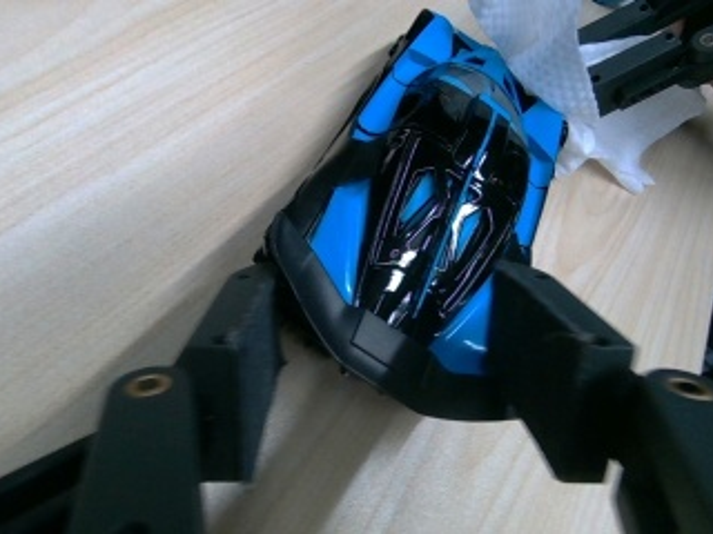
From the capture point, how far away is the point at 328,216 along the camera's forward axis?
3.81 inches

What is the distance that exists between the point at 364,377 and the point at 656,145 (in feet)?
0.766

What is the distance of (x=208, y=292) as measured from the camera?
0.385 ft

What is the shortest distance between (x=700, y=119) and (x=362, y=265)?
0.931ft

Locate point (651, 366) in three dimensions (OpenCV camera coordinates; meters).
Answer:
(0.106, 0.036, 0.176)

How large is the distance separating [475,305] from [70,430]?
8.5 centimetres

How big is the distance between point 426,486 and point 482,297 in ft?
0.179

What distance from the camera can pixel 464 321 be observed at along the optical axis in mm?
96

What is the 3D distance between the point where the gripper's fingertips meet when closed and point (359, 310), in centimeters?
2.5

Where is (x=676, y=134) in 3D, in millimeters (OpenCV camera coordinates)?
(170, -71, 261)

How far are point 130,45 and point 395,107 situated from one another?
79mm

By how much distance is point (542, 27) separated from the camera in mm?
153

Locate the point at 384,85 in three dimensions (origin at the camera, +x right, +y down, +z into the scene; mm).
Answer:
(7, -49, 131)

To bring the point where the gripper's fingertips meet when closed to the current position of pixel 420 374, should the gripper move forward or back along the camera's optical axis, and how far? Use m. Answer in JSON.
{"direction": "back", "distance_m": 0.024}

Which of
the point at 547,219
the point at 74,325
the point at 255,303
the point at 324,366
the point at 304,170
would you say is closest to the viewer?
the point at 255,303

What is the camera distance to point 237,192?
5.20 inches

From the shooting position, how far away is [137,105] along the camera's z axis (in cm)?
12.9

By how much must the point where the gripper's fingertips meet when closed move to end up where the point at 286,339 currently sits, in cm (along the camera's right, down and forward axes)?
(-2.4, 1.1, 0.7)

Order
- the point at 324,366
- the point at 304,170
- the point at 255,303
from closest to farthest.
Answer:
1. the point at 255,303
2. the point at 324,366
3. the point at 304,170

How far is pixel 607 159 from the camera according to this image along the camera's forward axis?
0.707 ft

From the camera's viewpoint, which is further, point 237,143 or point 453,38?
point 453,38

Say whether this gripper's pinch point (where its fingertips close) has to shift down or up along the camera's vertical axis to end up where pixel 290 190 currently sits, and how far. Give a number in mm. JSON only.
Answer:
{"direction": "up", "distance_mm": 30}

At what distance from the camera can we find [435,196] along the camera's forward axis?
0.103 metres

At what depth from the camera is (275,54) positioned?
159mm

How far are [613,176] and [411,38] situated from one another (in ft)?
0.396

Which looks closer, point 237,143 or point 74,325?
point 74,325

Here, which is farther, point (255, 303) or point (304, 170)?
point (304, 170)
